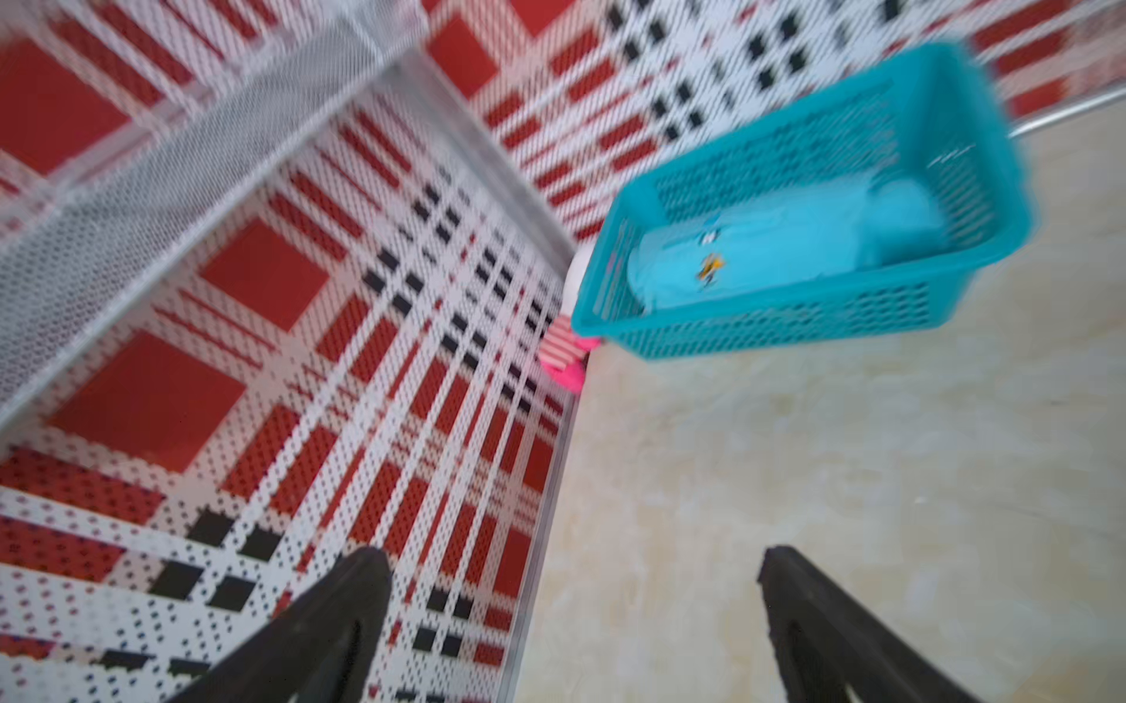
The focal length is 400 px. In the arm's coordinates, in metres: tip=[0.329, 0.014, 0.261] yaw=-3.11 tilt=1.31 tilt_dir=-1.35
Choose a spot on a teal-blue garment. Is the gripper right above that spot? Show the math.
Teal-blue garment: pixel (862, 221)
Where the gripper would land: (805, 689)
Offset right in the image ≈ 0.163 m
Offset up in the image ≈ 0.261 m
Image right, in the arm's axes = (cos(yaw), sin(yaw)) = (cos(-3.11), sin(-3.11)) = (-1.000, -0.032)
Image up, in the arm's axes = (-sin(yaw), cos(yaw)) = (0.032, -1.000)
Move = offset right · image right + offset up · image up = 0.163 · (-1.000, -0.032) + 0.261 · (0.032, -1.000) = (-0.155, -0.266) m
Goal = tip + move = (0.329, 0.014) + (-0.155, -0.266) = (0.174, -0.252) m
Length of the move = √((-0.155)² + (-0.266)²) = 0.308 m
Lined up (within 0.02 m)? 0.308 ≥ 0.02, so no
